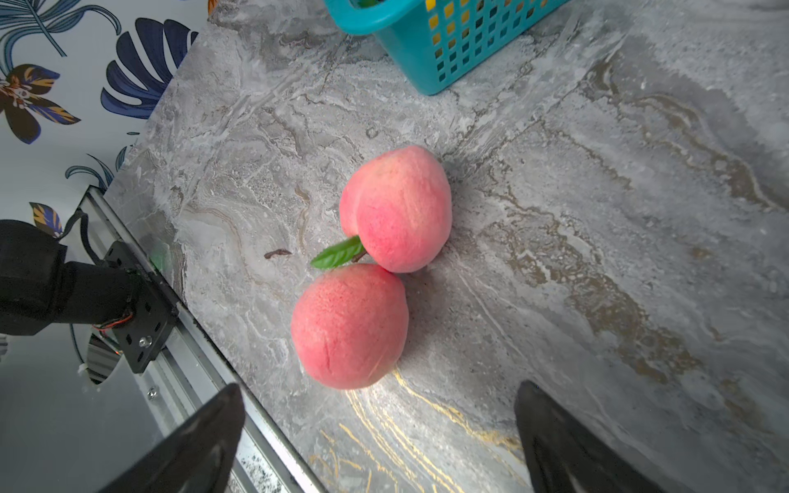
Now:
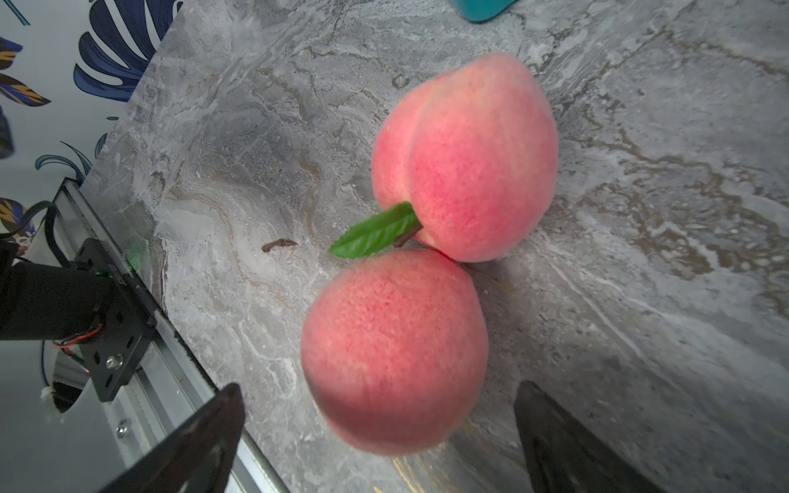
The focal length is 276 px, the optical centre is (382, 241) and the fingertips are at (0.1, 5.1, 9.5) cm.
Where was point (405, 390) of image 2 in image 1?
[348, 346]
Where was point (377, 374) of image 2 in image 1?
[332, 336]
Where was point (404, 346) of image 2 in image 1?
[348, 321]
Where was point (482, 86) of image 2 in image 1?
[397, 173]
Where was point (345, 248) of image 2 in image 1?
[321, 262]
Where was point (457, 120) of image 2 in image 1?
[380, 194]
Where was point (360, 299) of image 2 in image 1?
[326, 294]
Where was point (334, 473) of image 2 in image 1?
[313, 416]
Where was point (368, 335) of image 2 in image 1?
[329, 315]
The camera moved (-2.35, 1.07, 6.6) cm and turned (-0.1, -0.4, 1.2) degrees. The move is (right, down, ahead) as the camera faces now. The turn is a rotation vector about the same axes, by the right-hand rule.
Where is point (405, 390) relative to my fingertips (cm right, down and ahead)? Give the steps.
Same point in image 1: (348, 346)
Lens distortion: small
With the camera's turn undone = (348, 346) rotated by (0.1, 0.4, -1.2) degrees = (352, 346)
Parallax in x = 352 - 405 = -53 px
Pixels from centre = 352 - 382 = -30 px
Depth = (focal length · move right - pixels from centre · move ahead) / parallax = (276 · (-2.35) - (-30) · 6.6) / (-53) = (-648.6 - (-198)) / (-53) = -450.6 / (-53) = 8.5 cm
Right of the camera ≈ 0.7 cm
Down from the camera ≈ 4.3 cm
Offset = (right, down, depth) - fingertips = (0.7, 4.3, 8.5) - (0.1, 5.1, 9.5) = (0.6, -0.8, -1.0) cm
Is that point where the fingertips would close? maybe
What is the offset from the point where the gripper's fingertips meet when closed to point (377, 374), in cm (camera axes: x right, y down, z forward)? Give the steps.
Same point in image 1: (332, 336)
Lens distortion: small
With the camera's turn undone = (332, 336) rotated by (0.1, 0.4, -1.2) degrees = (336, 336)
Parallax in x = 336 - 377 = -41 px
Pixels from centre = 336 - 382 = -46 px
Depth = (focal length · move right - pixels from centre · move ahead) / parallax = (276 · (-2.35) - (-46) · 6.6) / (-41) = (-648.6 - (-303.6)) / (-41) = -345 / (-41) = 8.4 cm
Right of the camera ≈ -0.1 cm
Down from the camera ≈ 3.8 cm
Offset = (right, down, depth) - fingertips = (-0.1, 3.8, 8.4) - (0.1, 5.1, 9.5) = (-0.2, -1.3, -1.1) cm
Is that point where the fingertips would close? maybe
